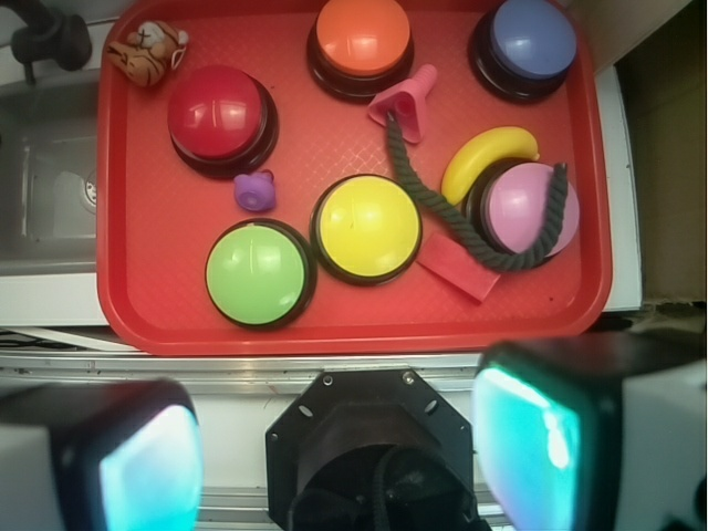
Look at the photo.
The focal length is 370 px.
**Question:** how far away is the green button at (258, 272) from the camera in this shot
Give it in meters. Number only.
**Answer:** 0.254

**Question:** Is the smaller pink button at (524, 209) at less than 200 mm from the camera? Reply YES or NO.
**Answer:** NO

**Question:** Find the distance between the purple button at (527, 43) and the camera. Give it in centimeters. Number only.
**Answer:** 26.8

